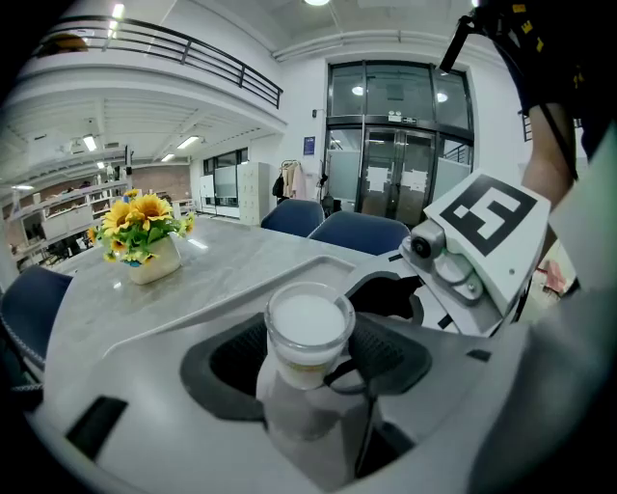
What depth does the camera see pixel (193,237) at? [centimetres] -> The camera is separated from pixel (193,237) by 45.2 centimetres.
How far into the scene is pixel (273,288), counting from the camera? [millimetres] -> Pixel (273,288) lies at roughly 219 millimetres from the camera.
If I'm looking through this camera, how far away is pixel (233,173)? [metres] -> From the lens, pixel (233,173) is about 4.799 metres away.
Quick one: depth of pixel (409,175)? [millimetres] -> The distance between the lens and pixel (409,175) is 2731 millimetres.
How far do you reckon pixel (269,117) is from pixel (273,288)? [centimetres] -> The real-world distance between pixel (269,117) and pixel (273,288) is approximately 399.8 centimetres.
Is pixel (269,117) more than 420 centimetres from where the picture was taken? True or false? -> false
